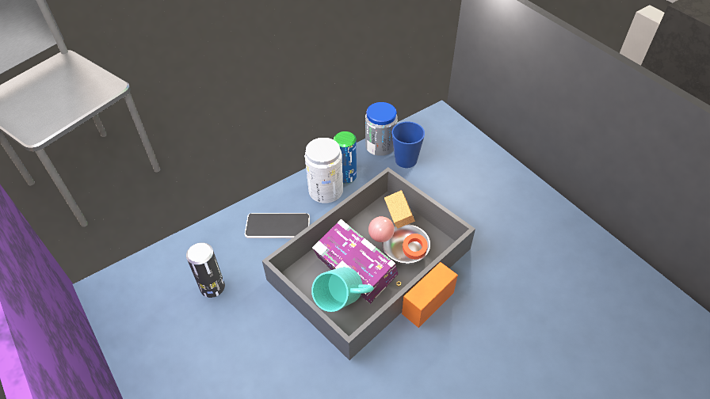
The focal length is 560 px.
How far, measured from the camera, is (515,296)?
1196mm

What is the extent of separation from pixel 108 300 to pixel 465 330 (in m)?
0.75

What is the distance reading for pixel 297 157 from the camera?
2.54m

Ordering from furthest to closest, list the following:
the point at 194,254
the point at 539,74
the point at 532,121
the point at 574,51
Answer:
the point at 532,121 > the point at 539,74 > the point at 574,51 > the point at 194,254

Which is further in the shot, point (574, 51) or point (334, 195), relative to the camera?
point (334, 195)

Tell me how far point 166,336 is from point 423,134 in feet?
2.43

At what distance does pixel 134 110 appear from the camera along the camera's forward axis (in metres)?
2.23

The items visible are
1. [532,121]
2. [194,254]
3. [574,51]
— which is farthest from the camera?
[532,121]

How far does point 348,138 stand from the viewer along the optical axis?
1.32m

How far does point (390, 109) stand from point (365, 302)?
495 millimetres

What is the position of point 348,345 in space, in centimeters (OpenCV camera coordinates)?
(-1.3, 27.4, 106.0)

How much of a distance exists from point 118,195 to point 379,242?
5.089 feet

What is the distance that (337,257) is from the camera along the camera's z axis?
118.8cm

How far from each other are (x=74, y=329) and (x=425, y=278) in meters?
0.65

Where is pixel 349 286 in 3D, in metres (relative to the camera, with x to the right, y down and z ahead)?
(-0.011, 0.165, 1.076)

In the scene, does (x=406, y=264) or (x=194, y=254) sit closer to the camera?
(x=194, y=254)

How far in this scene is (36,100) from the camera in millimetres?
2105

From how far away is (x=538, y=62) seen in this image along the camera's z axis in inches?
50.89

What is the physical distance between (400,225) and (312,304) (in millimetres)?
285

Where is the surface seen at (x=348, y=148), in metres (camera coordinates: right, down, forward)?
(-0.016, -0.119, 1.315)

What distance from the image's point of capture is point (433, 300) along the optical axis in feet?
3.68

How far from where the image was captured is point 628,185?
1.24 metres

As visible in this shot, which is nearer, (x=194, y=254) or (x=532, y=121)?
(x=194, y=254)
